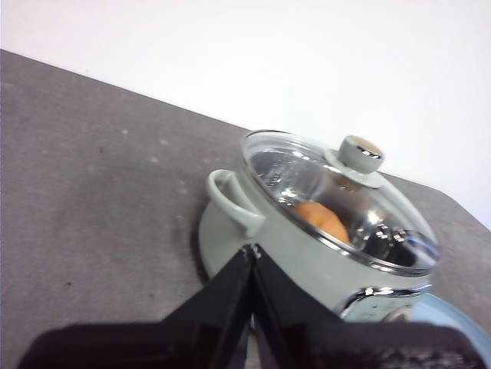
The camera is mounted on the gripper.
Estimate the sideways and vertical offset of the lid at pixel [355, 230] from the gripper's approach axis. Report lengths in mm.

131 millimetres right; 134 millimetres down

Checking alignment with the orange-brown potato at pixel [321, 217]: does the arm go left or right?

right

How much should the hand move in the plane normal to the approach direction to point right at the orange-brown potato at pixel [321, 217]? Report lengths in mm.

78 millimetres right; 98 millimetres down

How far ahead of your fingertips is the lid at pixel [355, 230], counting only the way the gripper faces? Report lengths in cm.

27.4 centimetres

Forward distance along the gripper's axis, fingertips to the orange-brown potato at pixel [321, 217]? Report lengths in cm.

23.7 centimetres

